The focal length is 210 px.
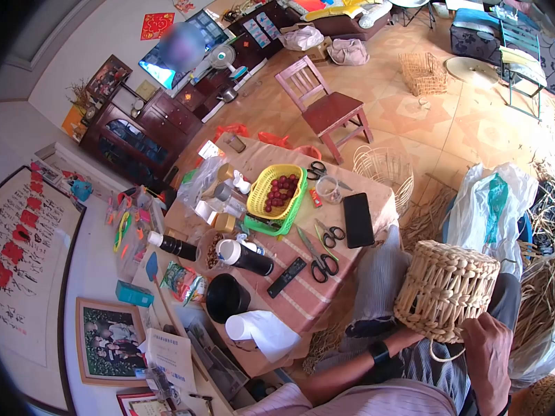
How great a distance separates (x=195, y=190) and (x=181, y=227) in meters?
0.281

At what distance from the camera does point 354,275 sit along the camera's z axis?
2.049 ft

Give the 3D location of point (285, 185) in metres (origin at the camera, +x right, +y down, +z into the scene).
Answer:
(0.028, -0.083, 0.765)

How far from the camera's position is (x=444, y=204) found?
0.777 metres

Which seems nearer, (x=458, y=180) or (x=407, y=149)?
(x=458, y=180)

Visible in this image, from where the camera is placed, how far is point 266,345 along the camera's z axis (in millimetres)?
494

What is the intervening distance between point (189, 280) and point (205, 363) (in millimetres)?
367

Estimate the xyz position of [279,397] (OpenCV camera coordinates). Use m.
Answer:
(-0.002, 0.306, 0.242)

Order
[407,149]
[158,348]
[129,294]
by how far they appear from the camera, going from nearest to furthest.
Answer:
[158,348] → [129,294] → [407,149]

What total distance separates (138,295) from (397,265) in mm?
989

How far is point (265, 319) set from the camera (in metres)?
0.557

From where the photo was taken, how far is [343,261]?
0.548 metres

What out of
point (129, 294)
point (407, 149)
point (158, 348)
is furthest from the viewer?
point (407, 149)

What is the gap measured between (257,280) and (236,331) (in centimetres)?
21.1

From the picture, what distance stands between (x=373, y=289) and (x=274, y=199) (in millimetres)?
455

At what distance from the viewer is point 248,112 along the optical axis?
7.525 ft

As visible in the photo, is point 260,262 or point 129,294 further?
point 129,294

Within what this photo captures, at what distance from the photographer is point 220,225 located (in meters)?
0.679

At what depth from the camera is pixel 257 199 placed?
2.523ft

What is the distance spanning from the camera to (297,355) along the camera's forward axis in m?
0.613

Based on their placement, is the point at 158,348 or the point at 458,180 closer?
the point at 158,348

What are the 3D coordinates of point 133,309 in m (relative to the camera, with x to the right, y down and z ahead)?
(-0.790, 0.535, 0.855)

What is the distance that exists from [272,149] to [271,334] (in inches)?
29.22
